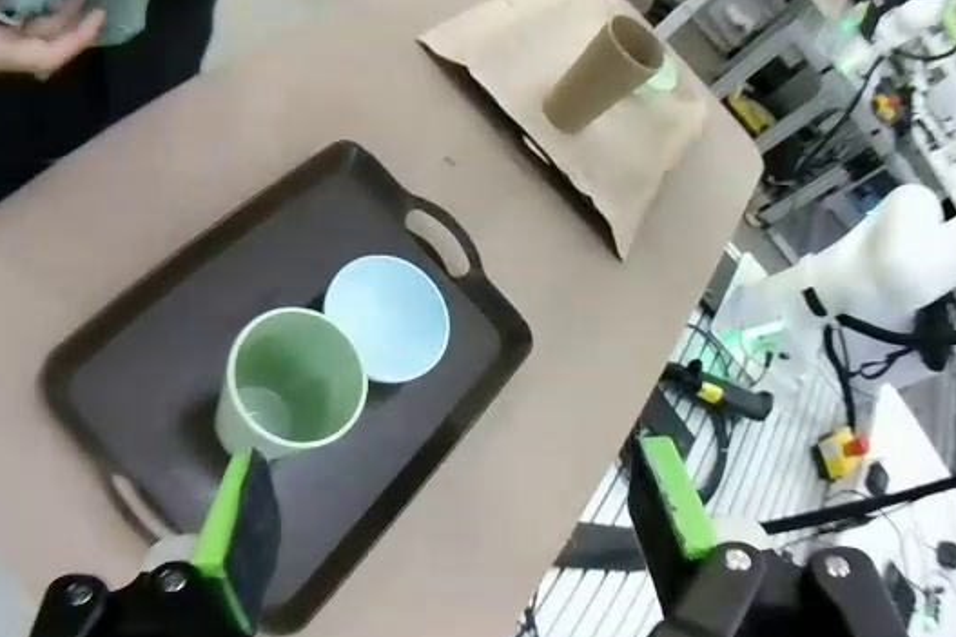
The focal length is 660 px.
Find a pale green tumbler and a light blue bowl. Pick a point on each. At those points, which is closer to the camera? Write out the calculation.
Pale green tumbler: pixel (292, 394), depth: about 50.3 cm
Light blue bowl: pixel (381, 302), depth: about 56.1 cm
Comparison: 50.3 < 56.1
Answer: pale green tumbler
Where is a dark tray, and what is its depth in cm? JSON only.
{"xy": [133, 383], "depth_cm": 46.9}
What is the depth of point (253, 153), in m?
0.611
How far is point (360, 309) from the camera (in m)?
0.547
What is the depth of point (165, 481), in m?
0.453
